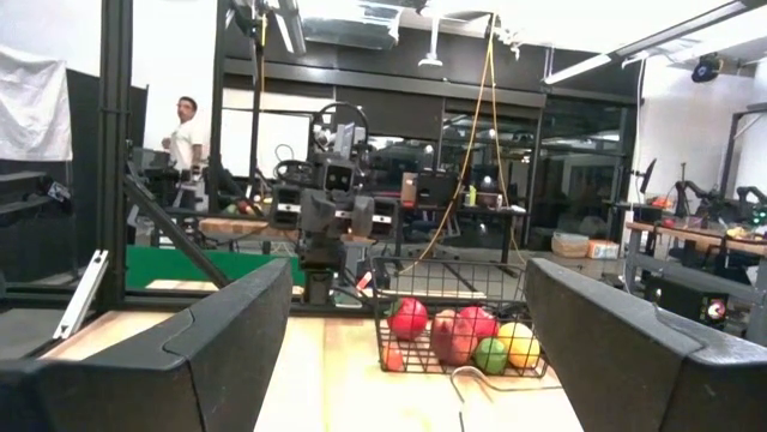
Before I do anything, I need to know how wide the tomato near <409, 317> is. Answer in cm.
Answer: 6.9 centimetres.
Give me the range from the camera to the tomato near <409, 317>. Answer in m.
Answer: 0.642 metres.
